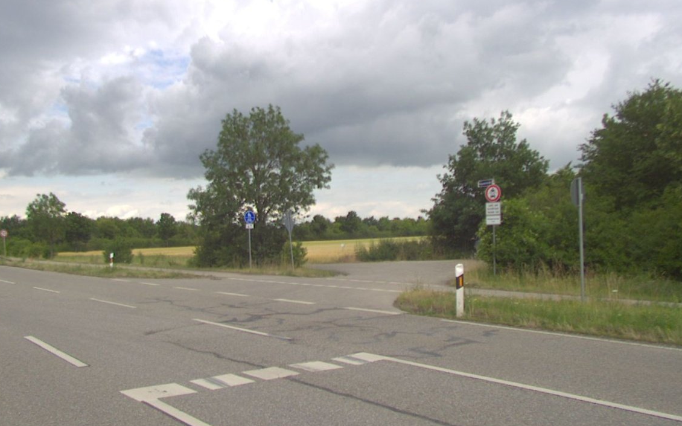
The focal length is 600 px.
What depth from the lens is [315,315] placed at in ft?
39.5

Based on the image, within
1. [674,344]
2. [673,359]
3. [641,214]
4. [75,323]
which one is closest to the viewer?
[673,359]

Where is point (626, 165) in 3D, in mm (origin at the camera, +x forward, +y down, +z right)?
(25696, -1794, 11278)

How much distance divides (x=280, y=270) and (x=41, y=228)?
124 ft

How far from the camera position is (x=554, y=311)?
11.1m

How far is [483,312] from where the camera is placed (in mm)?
11904

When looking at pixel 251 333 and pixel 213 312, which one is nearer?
pixel 251 333

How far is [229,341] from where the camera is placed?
29.2 ft

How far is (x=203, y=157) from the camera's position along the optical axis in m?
32.8

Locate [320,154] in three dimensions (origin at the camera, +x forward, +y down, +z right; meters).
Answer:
(34.63, -3.25, -1.22)

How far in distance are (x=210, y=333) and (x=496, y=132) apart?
34.8 m

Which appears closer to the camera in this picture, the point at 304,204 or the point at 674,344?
the point at 674,344

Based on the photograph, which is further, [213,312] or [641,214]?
[641,214]

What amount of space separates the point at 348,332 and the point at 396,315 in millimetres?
2428

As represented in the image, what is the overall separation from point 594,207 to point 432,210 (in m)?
19.5

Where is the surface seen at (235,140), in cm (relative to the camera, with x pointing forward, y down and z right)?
(3125, -368, -558)

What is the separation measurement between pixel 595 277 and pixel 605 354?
1483cm

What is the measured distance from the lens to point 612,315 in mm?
10292

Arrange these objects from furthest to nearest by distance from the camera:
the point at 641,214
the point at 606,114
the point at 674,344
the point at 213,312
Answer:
the point at 606,114 → the point at 641,214 → the point at 213,312 → the point at 674,344

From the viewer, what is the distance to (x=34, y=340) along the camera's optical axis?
883cm

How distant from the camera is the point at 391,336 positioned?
9265mm

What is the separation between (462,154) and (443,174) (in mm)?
3565

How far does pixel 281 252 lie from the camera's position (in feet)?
108
